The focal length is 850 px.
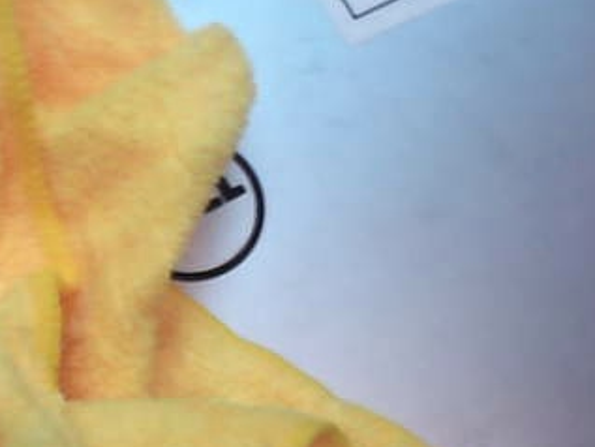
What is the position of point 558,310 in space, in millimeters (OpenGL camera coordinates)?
(67, -23, -228)

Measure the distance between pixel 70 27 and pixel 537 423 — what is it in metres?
0.15

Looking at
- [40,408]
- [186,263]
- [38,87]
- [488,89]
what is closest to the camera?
[40,408]

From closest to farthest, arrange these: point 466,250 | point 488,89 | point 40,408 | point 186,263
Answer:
1. point 40,408
2. point 186,263
3. point 466,250
4. point 488,89

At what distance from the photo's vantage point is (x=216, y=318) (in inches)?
7.95

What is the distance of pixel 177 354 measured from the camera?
0.19 metres

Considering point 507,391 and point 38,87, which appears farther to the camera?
point 507,391

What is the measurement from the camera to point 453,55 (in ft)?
0.82

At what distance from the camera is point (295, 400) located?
19.0cm

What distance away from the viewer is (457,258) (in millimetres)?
226

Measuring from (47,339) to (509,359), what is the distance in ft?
0.39

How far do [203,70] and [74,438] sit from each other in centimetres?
8.8

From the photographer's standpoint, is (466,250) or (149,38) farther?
(466,250)

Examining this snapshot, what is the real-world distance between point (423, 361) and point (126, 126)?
0.09m

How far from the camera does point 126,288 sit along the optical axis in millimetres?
173

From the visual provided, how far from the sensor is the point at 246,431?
0.15 m

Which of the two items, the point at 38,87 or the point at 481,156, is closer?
the point at 38,87

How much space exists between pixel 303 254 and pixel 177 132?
0.167 ft

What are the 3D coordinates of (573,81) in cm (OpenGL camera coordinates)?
(7.9, 4.0, -25.8)

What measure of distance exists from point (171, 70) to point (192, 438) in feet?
0.27

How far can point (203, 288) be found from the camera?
0.20 m

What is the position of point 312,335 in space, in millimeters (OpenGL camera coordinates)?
(4, -27, -208)

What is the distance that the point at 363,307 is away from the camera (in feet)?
0.70
